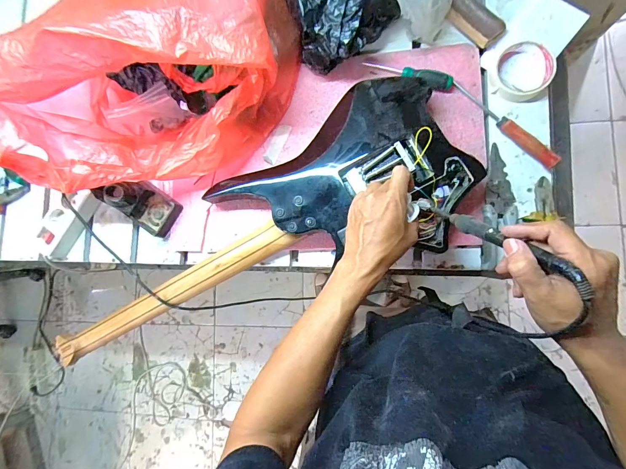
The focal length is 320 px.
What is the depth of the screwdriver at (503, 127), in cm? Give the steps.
Opposite edges: (453, 83), (556, 165)
Real span across the line of sight ~ 20.6 cm
Span in pixels = sqrt((556 - 453)**2 + (165 - 83)**2) = 132 px
Distance from the camera = focal length * real span / span in pixels = 320 * 20.6 / 132 = 49.9 cm
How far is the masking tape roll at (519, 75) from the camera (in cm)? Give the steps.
Opposite edges: (489, 72), (556, 71)
Real span across the line of sight ~ 10.5 cm
Span in pixels = sqrt((556 - 489)**2 + (72 - 71)**2) = 67 px
Distance from the camera = focal length * real span / span in pixels = 320 * 10.5 / 67 = 50.1 cm
